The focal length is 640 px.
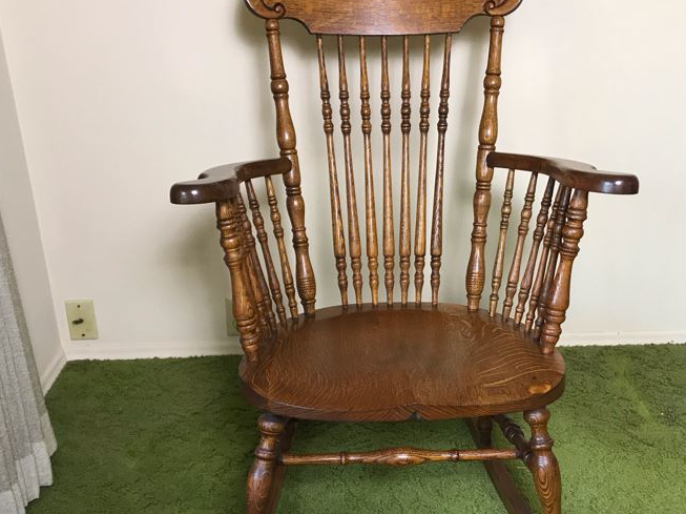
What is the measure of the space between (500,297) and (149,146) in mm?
1088

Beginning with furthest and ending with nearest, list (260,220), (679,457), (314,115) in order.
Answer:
(314,115), (679,457), (260,220)

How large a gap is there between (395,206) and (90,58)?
0.89 m

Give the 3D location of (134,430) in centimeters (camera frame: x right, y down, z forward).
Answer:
(-53, 44, 163)

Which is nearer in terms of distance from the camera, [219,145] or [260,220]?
[260,220]

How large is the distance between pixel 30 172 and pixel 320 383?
118cm

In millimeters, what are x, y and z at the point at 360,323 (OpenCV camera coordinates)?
(37, 134, 1287)

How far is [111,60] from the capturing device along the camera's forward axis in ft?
5.57

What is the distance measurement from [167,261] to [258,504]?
939 millimetres

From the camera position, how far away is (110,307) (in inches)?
75.7

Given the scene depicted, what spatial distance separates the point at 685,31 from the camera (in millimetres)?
1679

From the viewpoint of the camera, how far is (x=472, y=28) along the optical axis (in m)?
1.64

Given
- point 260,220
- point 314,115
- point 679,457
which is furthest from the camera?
point 314,115

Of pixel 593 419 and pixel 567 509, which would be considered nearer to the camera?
pixel 567 509

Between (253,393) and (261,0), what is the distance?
80cm

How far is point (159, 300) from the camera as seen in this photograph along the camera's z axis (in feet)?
6.29

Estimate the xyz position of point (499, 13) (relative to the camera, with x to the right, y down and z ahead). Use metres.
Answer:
(0.33, -0.51, 1.34)

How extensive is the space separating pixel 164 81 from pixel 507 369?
1.18 meters

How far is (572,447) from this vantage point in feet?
4.95

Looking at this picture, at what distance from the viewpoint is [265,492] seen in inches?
43.9

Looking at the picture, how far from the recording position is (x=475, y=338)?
3.93 feet

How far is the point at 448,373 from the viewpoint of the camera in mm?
1072

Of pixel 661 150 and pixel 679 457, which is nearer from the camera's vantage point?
pixel 679 457
